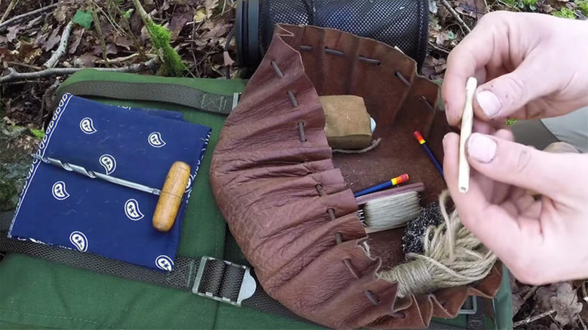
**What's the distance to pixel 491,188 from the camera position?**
50 centimetres

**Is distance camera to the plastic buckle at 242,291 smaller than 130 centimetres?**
Yes

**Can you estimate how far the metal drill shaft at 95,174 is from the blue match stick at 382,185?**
24 centimetres

